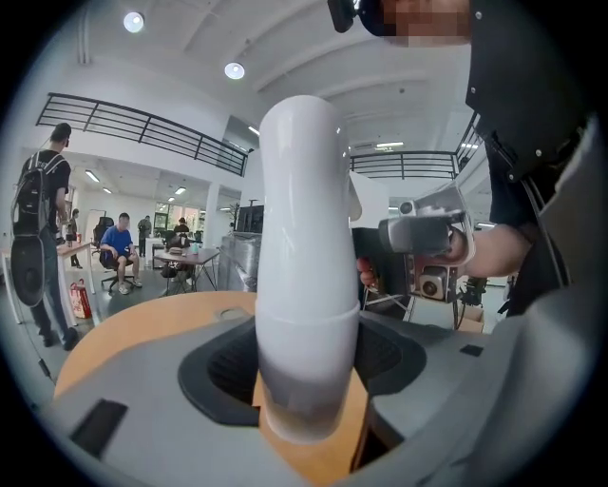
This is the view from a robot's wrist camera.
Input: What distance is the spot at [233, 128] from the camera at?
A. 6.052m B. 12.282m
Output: A
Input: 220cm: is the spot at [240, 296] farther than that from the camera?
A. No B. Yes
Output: A
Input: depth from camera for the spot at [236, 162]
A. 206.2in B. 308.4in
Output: A
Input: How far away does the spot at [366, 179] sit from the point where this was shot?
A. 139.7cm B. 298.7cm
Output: B
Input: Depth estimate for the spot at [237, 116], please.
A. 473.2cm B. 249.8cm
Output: A
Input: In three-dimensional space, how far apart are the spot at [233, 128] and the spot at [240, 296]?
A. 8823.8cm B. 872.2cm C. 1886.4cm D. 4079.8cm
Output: B
